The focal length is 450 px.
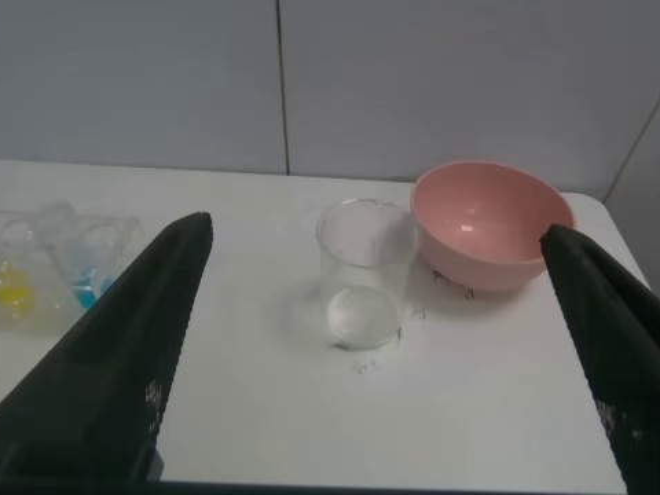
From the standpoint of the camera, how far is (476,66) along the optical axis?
0.453m

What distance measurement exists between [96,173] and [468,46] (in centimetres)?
45.7

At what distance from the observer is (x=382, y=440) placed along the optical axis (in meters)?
0.325

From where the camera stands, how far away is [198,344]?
0.384m

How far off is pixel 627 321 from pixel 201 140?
522mm

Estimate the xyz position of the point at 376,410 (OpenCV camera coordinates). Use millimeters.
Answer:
(36, 126, 341)

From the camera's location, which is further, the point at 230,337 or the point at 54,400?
the point at 230,337

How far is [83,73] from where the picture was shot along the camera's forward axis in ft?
1.610

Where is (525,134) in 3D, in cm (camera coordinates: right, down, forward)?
(22.1, -12.8, 50.0)

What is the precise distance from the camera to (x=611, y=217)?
512mm

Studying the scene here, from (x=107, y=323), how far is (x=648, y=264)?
0.724m

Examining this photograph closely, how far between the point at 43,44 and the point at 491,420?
564mm

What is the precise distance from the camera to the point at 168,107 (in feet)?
1.683

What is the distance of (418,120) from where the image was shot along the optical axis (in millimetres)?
499

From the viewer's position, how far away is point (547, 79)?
0.455m

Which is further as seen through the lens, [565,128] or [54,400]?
[565,128]

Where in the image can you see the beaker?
(363, 275)

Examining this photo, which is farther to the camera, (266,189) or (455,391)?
(266,189)
